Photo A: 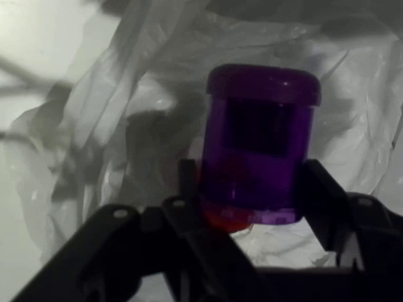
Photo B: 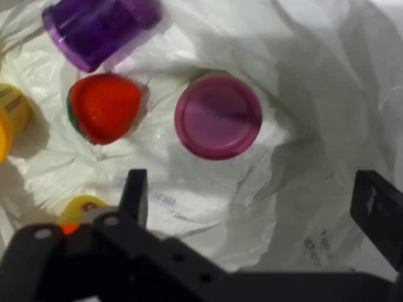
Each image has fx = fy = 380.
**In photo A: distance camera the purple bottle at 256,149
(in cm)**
Approximately 14.4 cm.

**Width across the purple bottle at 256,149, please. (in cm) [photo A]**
Approximately 4.0 cm.

